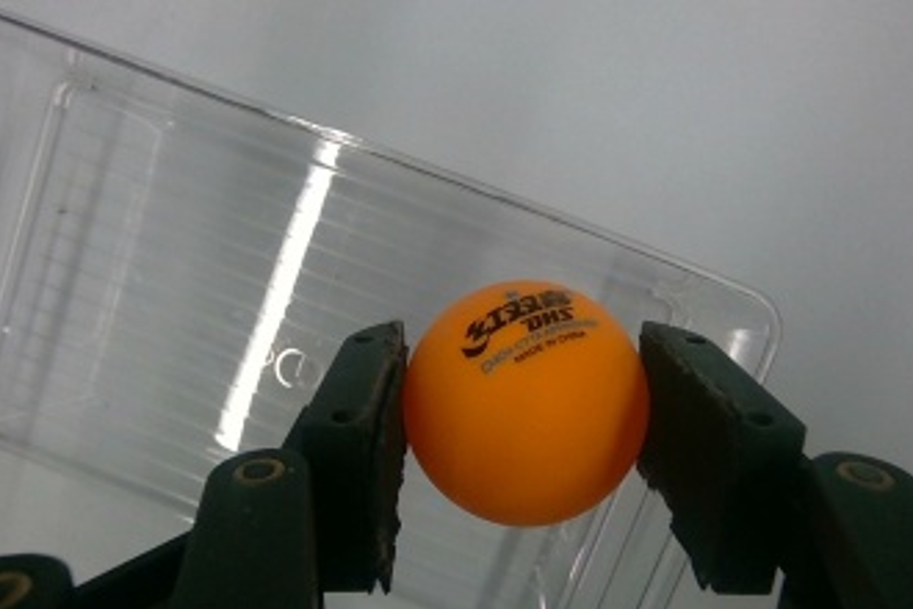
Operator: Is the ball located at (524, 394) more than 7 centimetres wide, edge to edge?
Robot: Nope.
